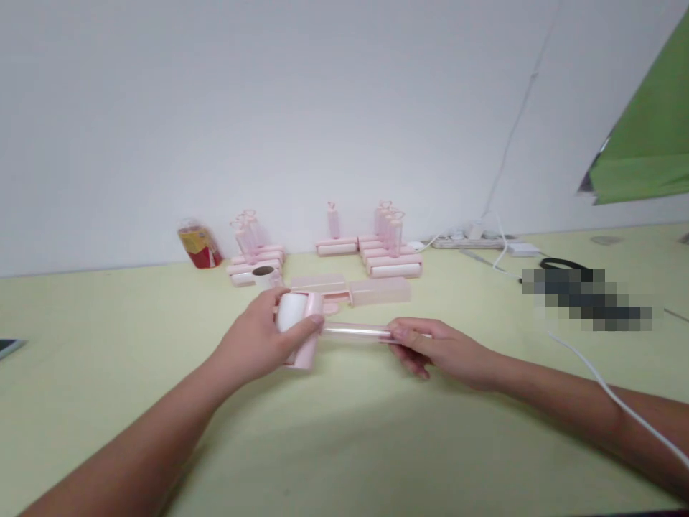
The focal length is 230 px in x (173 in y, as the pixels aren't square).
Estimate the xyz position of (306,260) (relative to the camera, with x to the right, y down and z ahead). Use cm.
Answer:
(-14.8, 1.1, 89.9)

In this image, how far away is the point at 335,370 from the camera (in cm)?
30.4

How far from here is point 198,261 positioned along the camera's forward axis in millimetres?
616

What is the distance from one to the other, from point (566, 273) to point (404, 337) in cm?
61.2

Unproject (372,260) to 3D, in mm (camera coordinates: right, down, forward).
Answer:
(58, 6, 508)

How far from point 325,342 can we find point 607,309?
25.39 inches

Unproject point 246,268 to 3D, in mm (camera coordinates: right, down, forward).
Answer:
(-222, 29, 513)

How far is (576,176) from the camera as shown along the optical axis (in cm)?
64.4

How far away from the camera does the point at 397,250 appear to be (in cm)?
51.2

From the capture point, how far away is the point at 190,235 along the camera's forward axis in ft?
1.875

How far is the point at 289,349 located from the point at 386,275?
31.2 cm

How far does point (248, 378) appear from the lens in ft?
0.687

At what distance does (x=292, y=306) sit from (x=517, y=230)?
684 mm

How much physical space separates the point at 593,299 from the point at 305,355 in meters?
0.679

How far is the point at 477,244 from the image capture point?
25.90 inches

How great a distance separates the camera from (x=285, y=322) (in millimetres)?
279

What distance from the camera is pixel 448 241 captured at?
66.5cm
